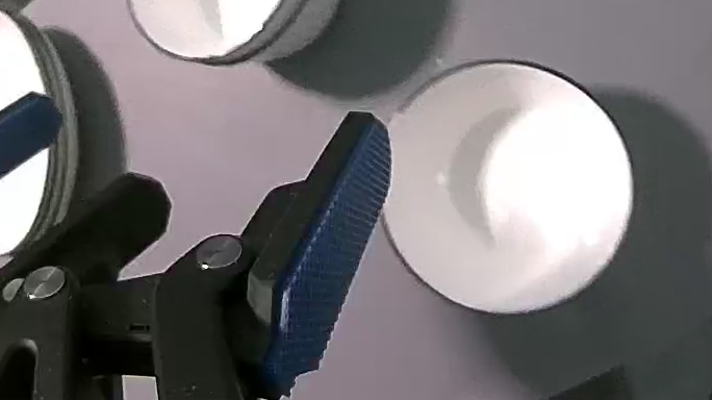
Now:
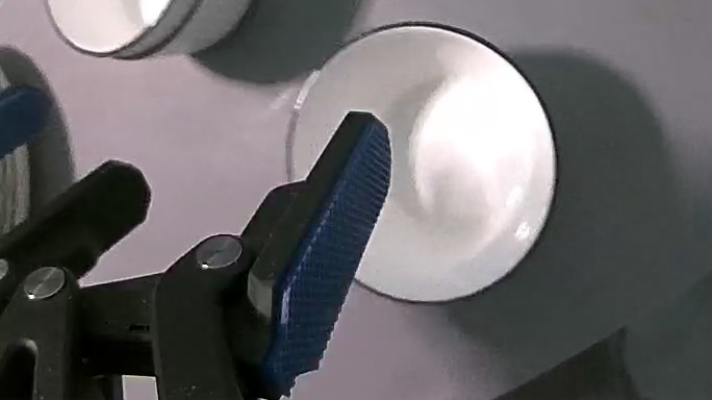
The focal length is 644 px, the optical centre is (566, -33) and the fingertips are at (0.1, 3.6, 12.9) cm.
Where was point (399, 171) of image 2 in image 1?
[468, 190]
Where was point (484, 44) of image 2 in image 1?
[574, 84]
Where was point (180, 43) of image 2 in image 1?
[265, 53]
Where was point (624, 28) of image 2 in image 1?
[686, 76]
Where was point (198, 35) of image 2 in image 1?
[281, 47]
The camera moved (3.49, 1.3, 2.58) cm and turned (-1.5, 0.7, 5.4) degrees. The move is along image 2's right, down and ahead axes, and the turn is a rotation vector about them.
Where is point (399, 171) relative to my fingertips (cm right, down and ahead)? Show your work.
Match in image 1: (468, 190)
Lens distortion: too large to triangulate
Depth by eye ≈ 27.1 cm
Right of the camera ≈ -7.5 cm
Down from the camera ≈ 9.1 cm
Offset = (right, down, depth) - fingertips = (-7.5, 9.1, 27.1) - (0.1, 3.6, 12.9) = (-7.6, 5.5, 14.2) cm
Between the fingers? no
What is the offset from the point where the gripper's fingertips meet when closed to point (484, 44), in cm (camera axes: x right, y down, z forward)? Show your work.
Match in image 1: (574, 84)
Lens distortion: small
With the camera's turn undone = (574, 84) rotated by (1.5, -0.7, -5.4) degrees = (576, 66)
Disparity in x = 576 - 484 = 92 px
Pixels from centre = 576 - 566 = 10 px
Depth = (focal length · move right - pixels from centre · move ahead) / disparity = (644 · 3.49 - 10 · 2.58) / 92 = (2247.56 - 25.8) / 92 = 2221.76 / 92 = 24.1 cm
Right of the camera = (x - centre x) · depth / focal length = (484 - 566) · 24.1 / 644 = -3.1 cm
Down from the camera = (y - centre y) · depth / focal length = (44 - (-33)) · 24.1 / 644 = 2.9 cm
Offset = (right, down, depth) - fingertips = (-3.1, 2.9, 24.1) - (0.1, 3.6, 12.9) = (-3.2, -0.7, 11.2) cm
Between the fingers? no
